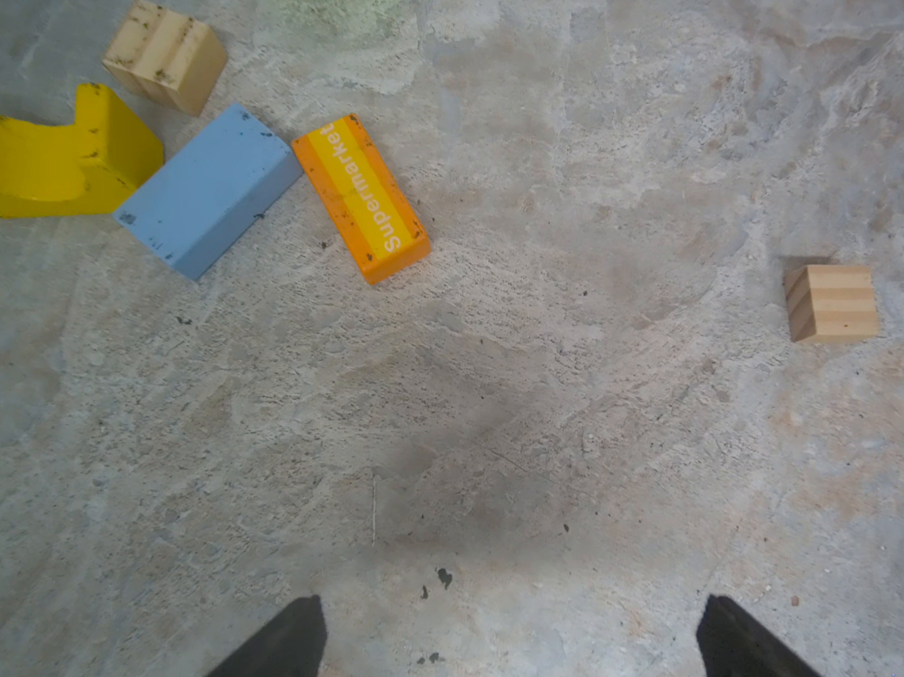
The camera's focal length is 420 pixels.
To remove the yellow arch from the shot by discarding one half, left or right, which half goes?
a) right
b) left
b
If the image were mirrored left to right before planning, on which side, left or right, would the blue block at 230,172 appear?
a) right
b) left
a
If you traced a finger across the picture starting from its left side, would it hit the orange block at 385,235 after the blue block at 230,172?
a) yes
b) no
a
If the items were listed from top to bottom as they appear in the image, would the small tan block at 164,58 come before the blue block at 230,172?
a) no
b) yes
b
To push the orange block at 385,235 toward the yellow arch, which side of the orange block at 385,235 does my hand go on, right or left, from the camera's view?
a) left
b) right
b
If a pan meant to centre the small tan block at 164,58 went the wrong way, which edge of the view would the small tan block at 164,58 drift toward, left or right?
a) right
b) left
b
